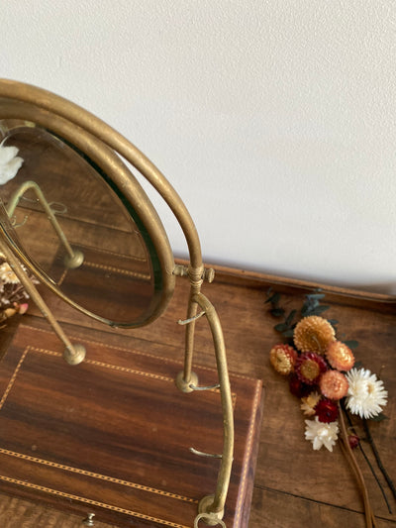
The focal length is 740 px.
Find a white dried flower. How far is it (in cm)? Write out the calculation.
Location: (365, 393)
Endpoints: (356, 369), (372, 417)
Apparent span = √((372 - 356)² + (417 - 369)²) = 51 px
Physical span ≈ 5.5 cm
Depth = focal length × physical span / apparent span = 740 × 5.5 / 51 = 79.8 cm
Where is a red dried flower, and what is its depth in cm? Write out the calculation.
Location: (283, 359)
Endpoints: (280, 344), (286, 374)
Apparent span = √((286 - 280)² + (374 - 344)²) = 31 px
Physical span ≈ 3.5 cm
Depth = focal length × physical span / apparent span = 740 × 3.5 / 31 = 83.5 cm
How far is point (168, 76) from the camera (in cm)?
67.2
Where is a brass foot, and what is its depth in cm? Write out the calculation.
Location: (210, 514)
Endpoints: (201, 499), (215, 525)
Apparent span = √((215 - 201)² + (525 - 499)²) = 30 px
Physical span ≈ 2.7 cm
Depth = focal length × physical span / apparent span = 740 × 2.7 / 30 = 66.6 cm
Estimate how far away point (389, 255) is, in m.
0.831
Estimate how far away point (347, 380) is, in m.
0.810
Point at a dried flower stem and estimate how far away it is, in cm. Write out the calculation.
Location: (369, 464)
Endpoints: (343, 407), (392, 512)
Apparent span = √((392 - 343)² + (512 - 407)²) = 116 px
Physical span ≈ 12.5 cm
Depth = focal length × physical span / apparent span = 740 × 12.5 / 116 = 79.7 cm
